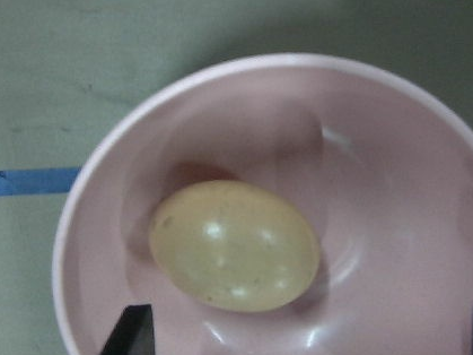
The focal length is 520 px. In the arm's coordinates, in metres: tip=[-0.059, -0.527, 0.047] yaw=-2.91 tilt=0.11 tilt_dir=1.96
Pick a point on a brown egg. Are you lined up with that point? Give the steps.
Brown egg: at (231, 243)
Going straight down, the gripper lands at: (304, 289)
Gap right in the image ≈ -0.024 m
Gap up in the image ≈ 0.017 m
Image right, in the arm's axes = (cos(yaw), sin(yaw)) = (cos(-2.91), sin(-2.91)) = (-0.973, -0.230)
Image up, in the arm's axes = (-sin(yaw), cos(yaw)) = (0.230, -0.973)
Move = gap right × image right + gap up × image up = -0.024 × (-0.973, -0.230) + 0.017 × (0.230, -0.973) = (0.027, -0.011) m
New position = tip + move = (-0.059, -0.527) + (0.027, -0.011) = (-0.032, -0.538) m
Distance to move = √(0.027² + (-0.011)²) = 0.029 m
Lined up (within 0.02 m)? 0.029 ≥ 0.02, so no
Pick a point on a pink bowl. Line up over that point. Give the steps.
Pink bowl: at (402, 192)
Going straight down, the gripper lands at: (304, 289)
Gap right in the image ≈ 0.036 m
Gap up in the image ≈ 0.029 m
Image right, in the arm's axes = (cos(yaw), sin(yaw)) = (cos(-2.91), sin(-2.91)) = (-0.973, -0.230)
Image up, in the arm's axes = (-sin(yaw), cos(yaw)) = (0.230, -0.973)
Move = gap right × image right + gap up × image up = 0.036 × (-0.973, -0.230) + 0.029 × (0.230, -0.973) = (-0.028, -0.036) m
New position = tip + move = (-0.059, -0.527) + (-0.028, -0.036) = (-0.087, -0.563) m
Distance to move = √((-0.028)² + (-0.036)²) = 0.046 m
Lined up to begin with (within 0.02 m)? 0.046 ≥ 0.02, so no
